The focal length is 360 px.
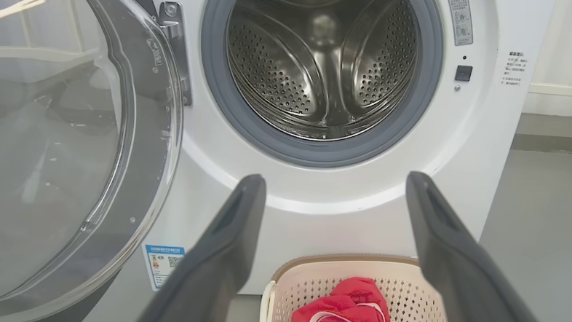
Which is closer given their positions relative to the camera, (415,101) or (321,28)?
(415,101)

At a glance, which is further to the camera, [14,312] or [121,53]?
[121,53]

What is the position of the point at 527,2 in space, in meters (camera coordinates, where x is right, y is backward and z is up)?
(0.317, -0.416, 0.209)

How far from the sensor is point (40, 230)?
1.117 ft

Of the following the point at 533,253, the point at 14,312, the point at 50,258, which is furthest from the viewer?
the point at 533,253

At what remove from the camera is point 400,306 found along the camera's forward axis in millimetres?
640

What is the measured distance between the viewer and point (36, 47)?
293mm

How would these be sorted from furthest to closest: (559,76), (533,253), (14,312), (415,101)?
(559,76) → (533,253) → (415,101) → (14,312)

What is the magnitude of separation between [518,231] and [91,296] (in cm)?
97.6

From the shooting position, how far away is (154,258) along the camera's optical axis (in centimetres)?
68.2

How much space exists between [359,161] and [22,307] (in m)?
0.441

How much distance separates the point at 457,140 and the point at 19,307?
1.754ft

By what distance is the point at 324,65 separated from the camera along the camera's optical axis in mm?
859

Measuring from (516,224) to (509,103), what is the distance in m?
0.612

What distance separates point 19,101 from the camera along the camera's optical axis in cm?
29.2

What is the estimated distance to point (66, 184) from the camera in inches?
14.08

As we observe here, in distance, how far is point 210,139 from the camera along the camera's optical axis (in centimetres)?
57.5

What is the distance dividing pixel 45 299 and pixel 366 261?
474 mm

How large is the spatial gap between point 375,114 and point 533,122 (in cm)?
127.0

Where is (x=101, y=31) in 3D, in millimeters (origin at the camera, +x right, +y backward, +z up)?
(-167, -342, 118)

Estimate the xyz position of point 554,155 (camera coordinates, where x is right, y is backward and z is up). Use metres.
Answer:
(1.090, -1.292, 0.019)

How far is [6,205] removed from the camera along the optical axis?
0.303 m

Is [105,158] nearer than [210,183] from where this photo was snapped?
Yes
